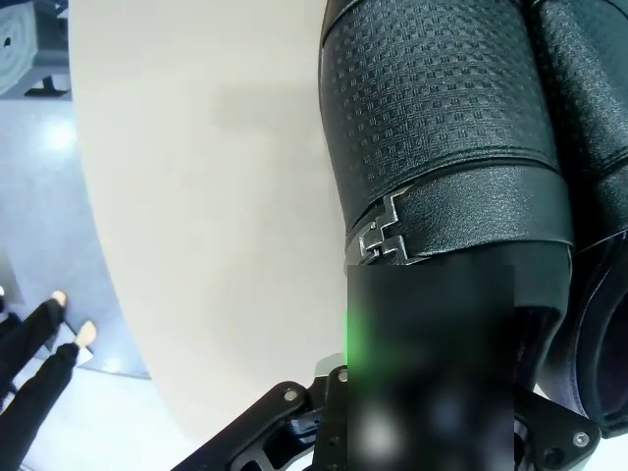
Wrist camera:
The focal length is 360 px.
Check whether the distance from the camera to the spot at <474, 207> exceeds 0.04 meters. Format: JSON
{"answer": true}
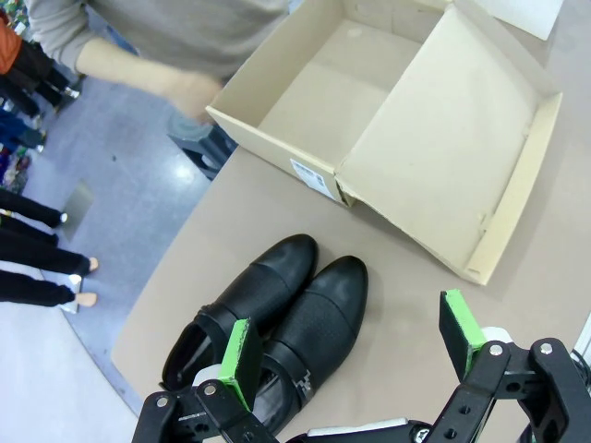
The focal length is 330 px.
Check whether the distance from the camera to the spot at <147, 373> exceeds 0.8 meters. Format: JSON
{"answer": false}
